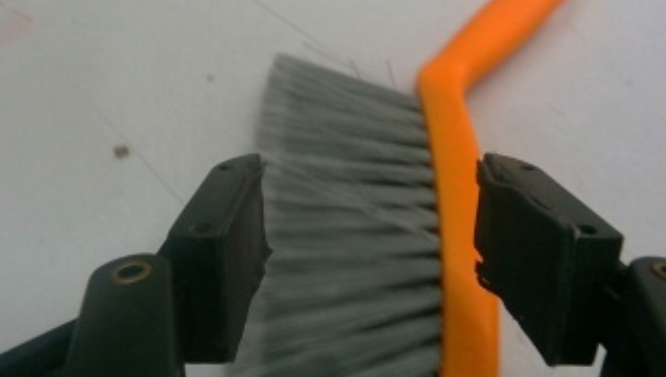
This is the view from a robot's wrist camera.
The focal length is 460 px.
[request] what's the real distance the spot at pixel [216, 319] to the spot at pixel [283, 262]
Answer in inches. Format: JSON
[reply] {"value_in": 2.6}
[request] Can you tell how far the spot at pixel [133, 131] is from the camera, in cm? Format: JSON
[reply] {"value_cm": 18.8}
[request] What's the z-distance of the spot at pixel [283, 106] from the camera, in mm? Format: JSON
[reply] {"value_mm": 183}
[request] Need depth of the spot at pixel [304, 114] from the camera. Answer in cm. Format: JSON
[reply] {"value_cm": 17.6}
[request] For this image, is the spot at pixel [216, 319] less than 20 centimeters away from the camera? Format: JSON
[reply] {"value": true}
